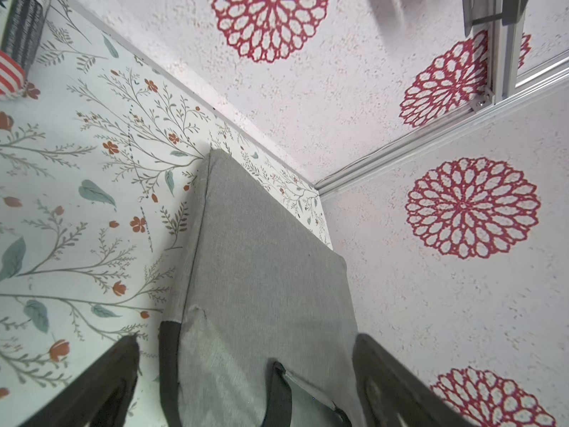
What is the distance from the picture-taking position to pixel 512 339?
47.8 cm

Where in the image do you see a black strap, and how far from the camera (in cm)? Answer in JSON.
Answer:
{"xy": [169, 370], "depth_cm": 17.0}

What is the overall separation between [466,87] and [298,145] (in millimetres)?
353

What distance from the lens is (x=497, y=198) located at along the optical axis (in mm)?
540

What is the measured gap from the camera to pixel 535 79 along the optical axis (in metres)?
0.526

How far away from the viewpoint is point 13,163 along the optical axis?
150 mm

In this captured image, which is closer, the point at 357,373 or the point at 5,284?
the point at 357,373

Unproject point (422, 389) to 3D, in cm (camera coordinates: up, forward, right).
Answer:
(-4.4, 7.1, 3.7)

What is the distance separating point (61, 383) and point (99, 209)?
12.2 centimetres

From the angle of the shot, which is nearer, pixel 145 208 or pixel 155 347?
pixel 155 347

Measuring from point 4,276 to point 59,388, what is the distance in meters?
0.076

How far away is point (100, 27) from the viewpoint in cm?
25.8

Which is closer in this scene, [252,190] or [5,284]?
[5,284]

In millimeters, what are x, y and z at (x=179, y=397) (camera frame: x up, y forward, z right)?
(-129, 170, -79)

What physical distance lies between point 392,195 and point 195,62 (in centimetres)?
54.1

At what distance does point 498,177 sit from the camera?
0.548 m

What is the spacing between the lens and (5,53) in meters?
0.143

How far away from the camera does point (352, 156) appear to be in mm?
657
